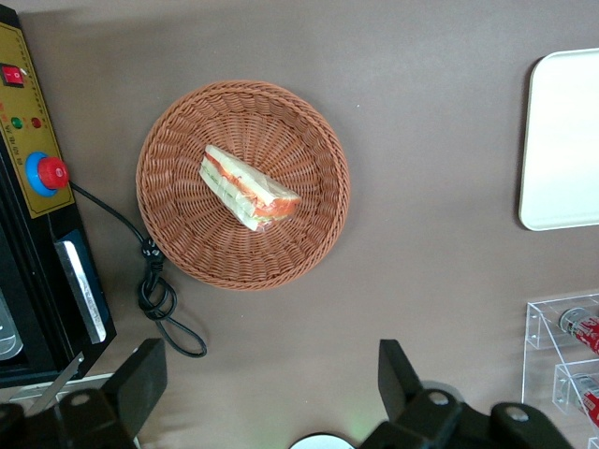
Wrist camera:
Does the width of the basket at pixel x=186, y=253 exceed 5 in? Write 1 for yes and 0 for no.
1
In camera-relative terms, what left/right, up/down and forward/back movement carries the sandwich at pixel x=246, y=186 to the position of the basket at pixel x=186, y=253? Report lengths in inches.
left: 4.0; down: 3.5; forward: 3.4
